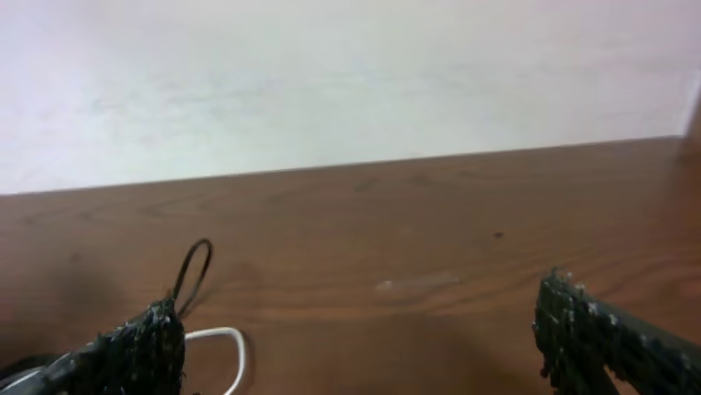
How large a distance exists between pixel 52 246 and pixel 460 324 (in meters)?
0.532

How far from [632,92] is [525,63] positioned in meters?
0.191

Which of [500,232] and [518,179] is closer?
[500,232]

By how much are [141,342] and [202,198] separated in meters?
0.525

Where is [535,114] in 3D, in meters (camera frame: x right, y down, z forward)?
(0.312, -0.134, 0.587)

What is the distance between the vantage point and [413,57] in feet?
1.783

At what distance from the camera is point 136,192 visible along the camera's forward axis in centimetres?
61.0

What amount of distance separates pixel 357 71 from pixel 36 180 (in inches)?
24.12

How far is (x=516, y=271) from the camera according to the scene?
14.18 inches

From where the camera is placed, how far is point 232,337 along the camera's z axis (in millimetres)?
319

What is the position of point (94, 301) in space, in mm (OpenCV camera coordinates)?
(-271, 113, 378)

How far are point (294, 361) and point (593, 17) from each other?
61.2cm

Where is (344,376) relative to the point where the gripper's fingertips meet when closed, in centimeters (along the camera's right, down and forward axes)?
(-0.2, 10.6, 18.1)

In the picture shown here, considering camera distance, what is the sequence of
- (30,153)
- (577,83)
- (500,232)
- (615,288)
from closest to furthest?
1. (615,288)
2. (500,232)
3. (577,83)
4. (30,153)

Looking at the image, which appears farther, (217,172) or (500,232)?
(217,172)

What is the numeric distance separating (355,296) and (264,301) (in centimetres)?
9.1

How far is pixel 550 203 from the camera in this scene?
1.519 feet

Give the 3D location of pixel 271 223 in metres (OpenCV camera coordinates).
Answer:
(-0.103, 0.038, 0.484)

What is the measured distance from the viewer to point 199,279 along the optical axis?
395 millimetres

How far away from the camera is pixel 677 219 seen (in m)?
0.409

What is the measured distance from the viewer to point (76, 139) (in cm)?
60.4

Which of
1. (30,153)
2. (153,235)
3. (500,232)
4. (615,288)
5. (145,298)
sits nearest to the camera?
(615,288)

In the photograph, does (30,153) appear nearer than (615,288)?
No

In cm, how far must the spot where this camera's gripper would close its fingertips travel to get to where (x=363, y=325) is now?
23.7

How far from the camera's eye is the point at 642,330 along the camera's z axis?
6.2 cm

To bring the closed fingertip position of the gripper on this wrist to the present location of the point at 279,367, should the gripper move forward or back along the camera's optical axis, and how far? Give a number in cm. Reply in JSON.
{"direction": "forward", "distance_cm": 19.3}

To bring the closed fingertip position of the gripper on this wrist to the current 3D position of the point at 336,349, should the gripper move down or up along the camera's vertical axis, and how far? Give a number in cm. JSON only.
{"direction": "down", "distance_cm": 9.4}
